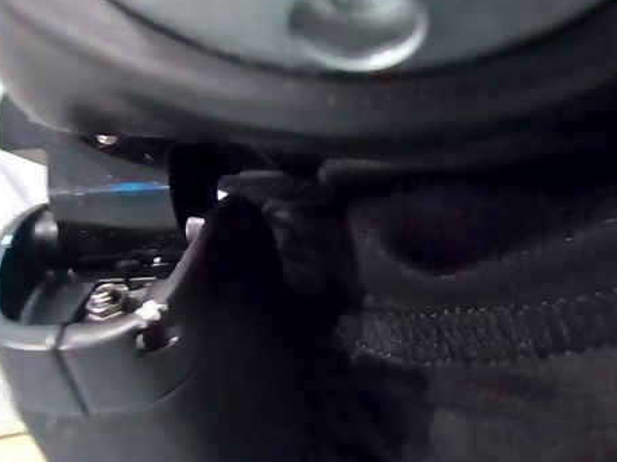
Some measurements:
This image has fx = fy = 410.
[request] Would you say the surface at (169, 27) sits under 80 millimetres away from the camera?
[reply] yes
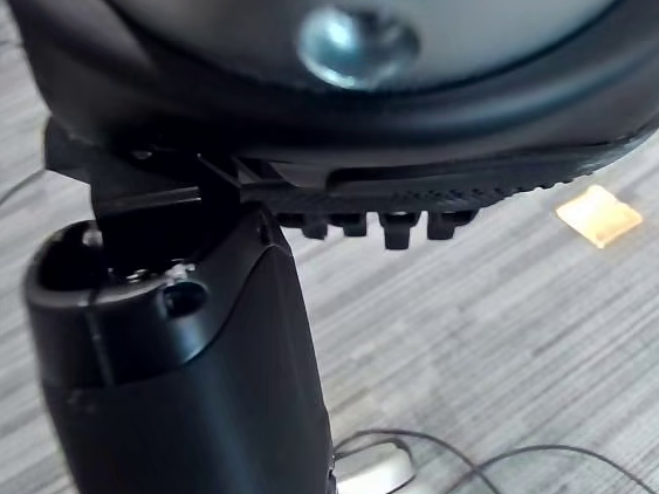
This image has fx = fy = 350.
[request] Would you say the surface at (576, 247) sits under 1400 millimetres away from the camera?
[reply] yes
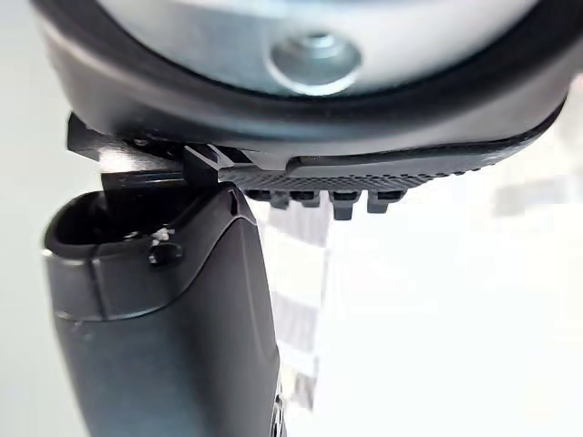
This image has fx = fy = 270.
[request] Would you say the surface at (358, 179) sits under 200 millimetres away from the camera?
[reply] yes
